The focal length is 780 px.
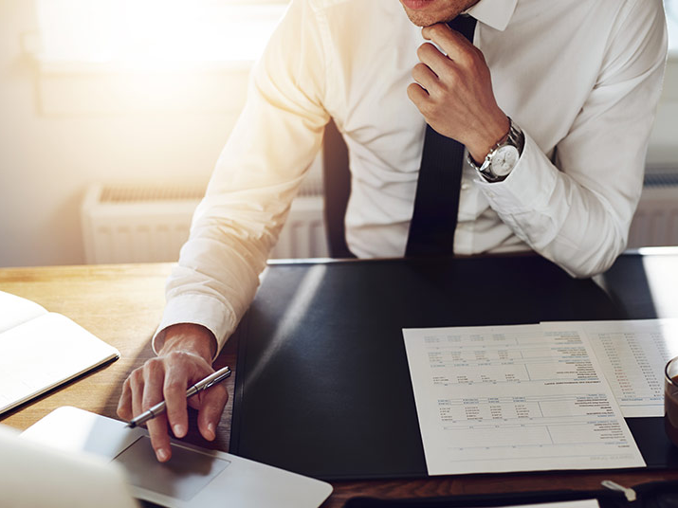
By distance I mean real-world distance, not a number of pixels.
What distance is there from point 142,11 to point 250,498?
5.24 feet

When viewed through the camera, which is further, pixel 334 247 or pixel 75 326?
pixel 334 247

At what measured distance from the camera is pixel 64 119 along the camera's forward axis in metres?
1.94

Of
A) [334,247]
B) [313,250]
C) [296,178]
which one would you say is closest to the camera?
[296,178]

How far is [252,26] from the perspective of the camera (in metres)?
2.10

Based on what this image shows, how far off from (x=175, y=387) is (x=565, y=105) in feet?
2.57

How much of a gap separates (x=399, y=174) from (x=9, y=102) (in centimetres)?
108

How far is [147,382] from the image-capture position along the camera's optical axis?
0.89m

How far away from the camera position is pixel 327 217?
61.5 inches

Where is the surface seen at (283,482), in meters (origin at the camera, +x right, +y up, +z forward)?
(-0.06, -0.23, 0.79)

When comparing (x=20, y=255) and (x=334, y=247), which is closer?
(x=334, y=247)

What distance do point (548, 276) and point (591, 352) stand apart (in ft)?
0.76

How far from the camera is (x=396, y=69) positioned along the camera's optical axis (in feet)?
4.22

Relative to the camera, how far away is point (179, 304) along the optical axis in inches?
41.4

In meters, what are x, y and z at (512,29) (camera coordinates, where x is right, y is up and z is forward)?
(0.28, 0.36, 1.25)

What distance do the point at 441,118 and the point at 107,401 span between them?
600 mm

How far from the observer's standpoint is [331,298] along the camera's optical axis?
116cm

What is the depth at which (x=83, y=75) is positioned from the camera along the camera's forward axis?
188cm

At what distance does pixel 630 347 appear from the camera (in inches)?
40.1

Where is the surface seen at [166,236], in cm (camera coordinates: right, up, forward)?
(-44, 4, 198)

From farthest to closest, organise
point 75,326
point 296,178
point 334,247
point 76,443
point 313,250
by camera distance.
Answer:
point 313,250 > point 334,247 > point 296,178 > point 75,326 > point 76,443

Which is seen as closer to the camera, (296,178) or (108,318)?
(108,318)

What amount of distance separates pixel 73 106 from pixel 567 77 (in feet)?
3.97
